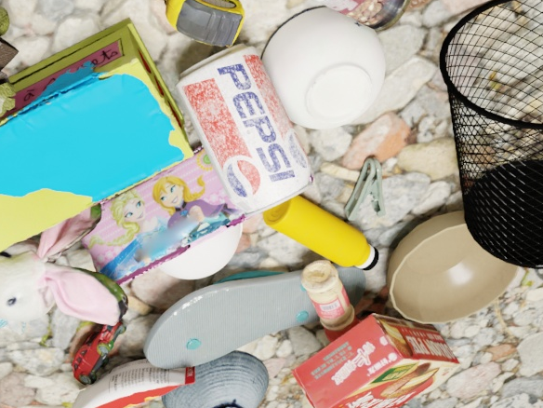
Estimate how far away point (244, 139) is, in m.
0.706
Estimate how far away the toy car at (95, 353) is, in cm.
95.2
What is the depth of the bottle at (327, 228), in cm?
90.4
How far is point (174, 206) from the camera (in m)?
0.790
